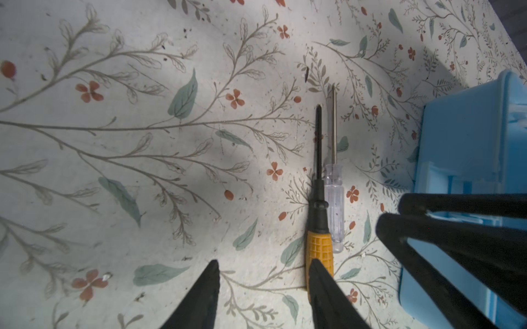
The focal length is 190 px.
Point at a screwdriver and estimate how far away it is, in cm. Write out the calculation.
Pixel: (333, 169)
Edges: (333, 85), (334, 252)
Apparent span = sqrt((334 - 333)**2 + (252 - 85)**2) = 167 px
Actual span ~ 15.2 cm
Depth = focal length * actual span / apparent span = 190 * 15.2 / 167 = 17.3 cm
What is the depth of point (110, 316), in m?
0.11
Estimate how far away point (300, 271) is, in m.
0.16
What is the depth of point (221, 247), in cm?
13.6
